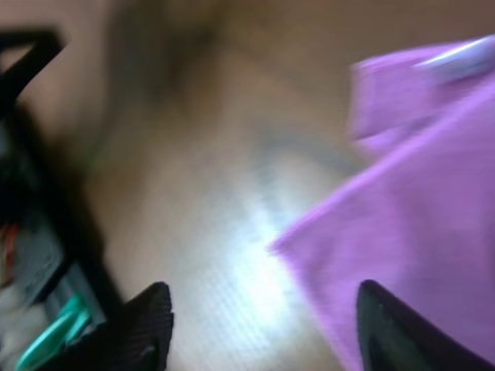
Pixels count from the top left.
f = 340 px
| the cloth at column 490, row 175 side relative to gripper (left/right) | right |
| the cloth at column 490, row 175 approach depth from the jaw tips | 0.065 meters |
